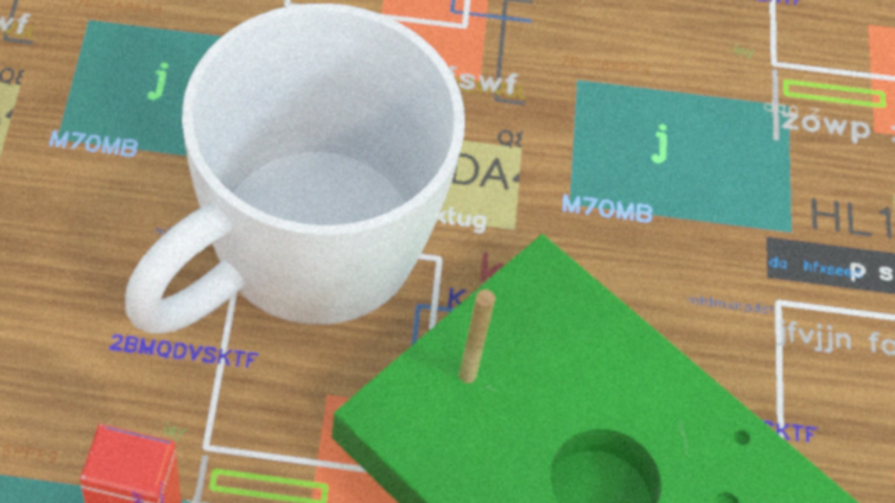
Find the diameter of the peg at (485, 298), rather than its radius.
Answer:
0.5 cm.
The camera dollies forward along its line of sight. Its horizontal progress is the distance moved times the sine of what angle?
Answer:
31°.
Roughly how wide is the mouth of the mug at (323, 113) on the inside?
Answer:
7.5 cm.
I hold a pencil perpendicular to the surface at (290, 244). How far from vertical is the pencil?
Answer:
87°.
